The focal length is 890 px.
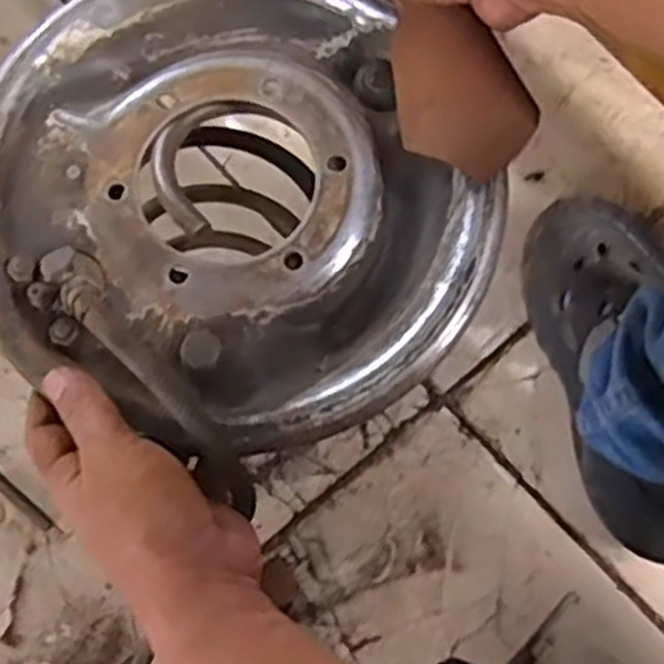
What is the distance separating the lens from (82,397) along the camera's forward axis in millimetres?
389

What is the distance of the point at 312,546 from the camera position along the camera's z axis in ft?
2.27

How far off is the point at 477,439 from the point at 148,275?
370 mm

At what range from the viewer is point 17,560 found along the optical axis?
26.75 inches

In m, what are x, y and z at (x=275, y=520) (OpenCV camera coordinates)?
(-0.044, 0.143, 0.695)

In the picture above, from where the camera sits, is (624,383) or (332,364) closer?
(332,364)

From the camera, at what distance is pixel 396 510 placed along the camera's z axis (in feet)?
2.28

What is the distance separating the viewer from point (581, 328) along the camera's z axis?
67.9 cm

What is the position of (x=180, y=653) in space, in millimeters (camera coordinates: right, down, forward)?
(-56, 117, 334)

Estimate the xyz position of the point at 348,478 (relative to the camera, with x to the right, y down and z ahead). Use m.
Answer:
(0.012, 0.112, 0.705)

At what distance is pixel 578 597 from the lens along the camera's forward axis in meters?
0.68

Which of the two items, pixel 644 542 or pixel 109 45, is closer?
pixel 109 45

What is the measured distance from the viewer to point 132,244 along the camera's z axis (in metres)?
0.44

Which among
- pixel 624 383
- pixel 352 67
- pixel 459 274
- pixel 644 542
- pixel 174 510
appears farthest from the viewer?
pixel 644 542

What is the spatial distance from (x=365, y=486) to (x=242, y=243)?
8.42 inches

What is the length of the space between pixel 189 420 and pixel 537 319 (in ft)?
1.39

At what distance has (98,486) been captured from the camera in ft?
1.17

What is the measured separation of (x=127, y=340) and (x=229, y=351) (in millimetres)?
62

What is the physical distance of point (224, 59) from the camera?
1.549 ft

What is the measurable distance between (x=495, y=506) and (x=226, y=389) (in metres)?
0.34

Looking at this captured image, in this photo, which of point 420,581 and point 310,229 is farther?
point 420,581

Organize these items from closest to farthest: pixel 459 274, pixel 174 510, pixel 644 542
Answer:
pixel 174 510 → pixel 459 274 → pixel 644 542

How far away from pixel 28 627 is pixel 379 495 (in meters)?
0.28
